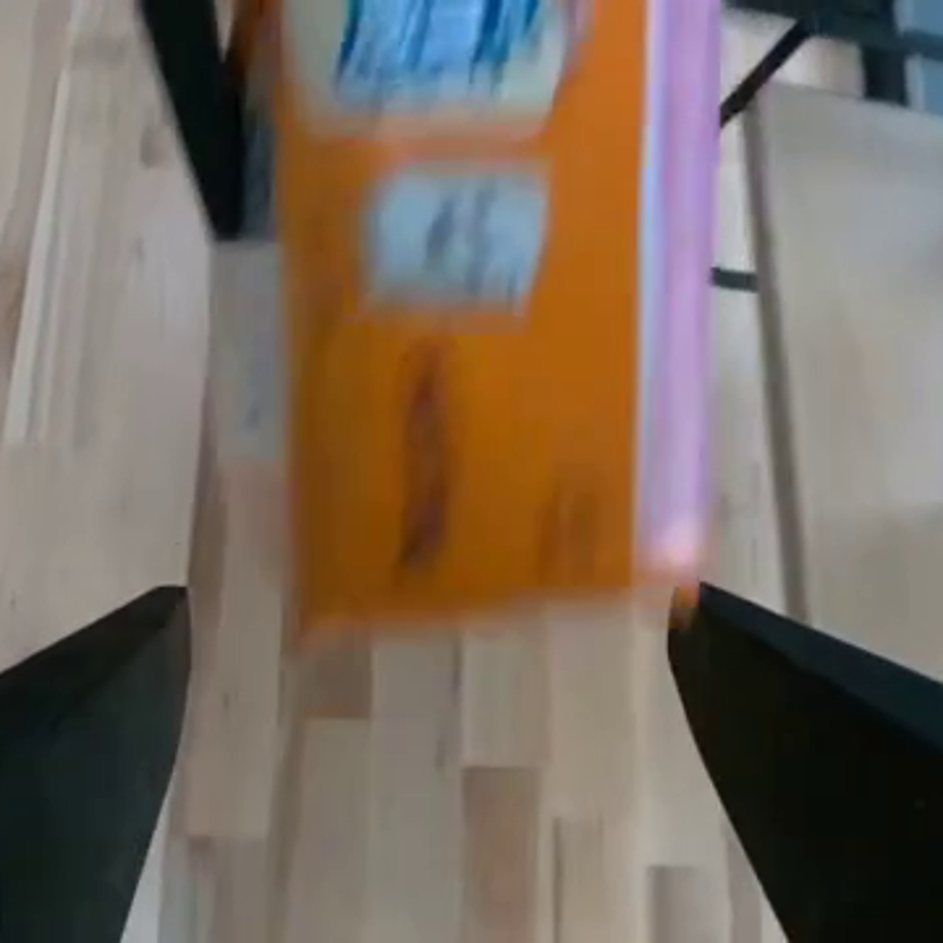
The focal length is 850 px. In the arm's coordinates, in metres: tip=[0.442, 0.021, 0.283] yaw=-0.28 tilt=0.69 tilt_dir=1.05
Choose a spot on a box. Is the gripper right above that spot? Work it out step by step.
Box: at (462, 313)
Where the gripper would land: (441, 617)
Gap right in the image ~ -0.011 m (as if seen from straight overhead; perspective puts the point's pixel right of the landing spot)
Gap up in the image ~ 0.018 m
Image right, in the arm's axes = (cos(yaw), sin(yaw)) = (cos(-0.28), sin(-0.28)) = (0.961, -0.276)
Image up, in the arm's axes = (-sin(yaw), cos(yaw)) = (0.276, 0.961)
Move = gap right * image right + gap up * image up = -0.011 * (0.961, -0.276) + 0.018 * (0.276, 0.961) = (-0.006, 0.020) m
Goal = tip + move = (0.442, 0.021) + (-0.006, 0.020) = (0.436, 0.041) m
Distance to move = sqrt((-0.006)**2 + 0.020**2) = 0.021 m
Lined up (within 0.02 m)? 0.021 >= 0.02, so no
